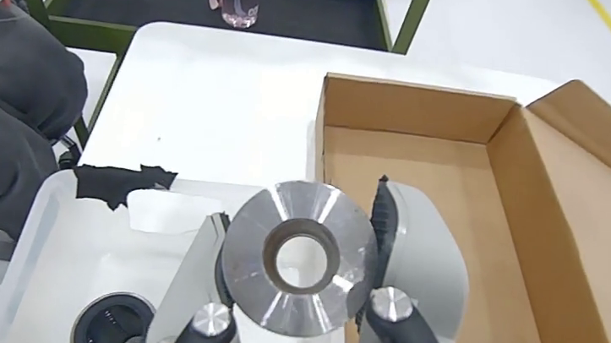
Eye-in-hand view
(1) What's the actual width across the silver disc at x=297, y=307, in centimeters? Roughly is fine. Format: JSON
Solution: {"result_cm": 4}
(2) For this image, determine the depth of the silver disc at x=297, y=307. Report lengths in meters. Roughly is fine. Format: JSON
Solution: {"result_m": 0.11}
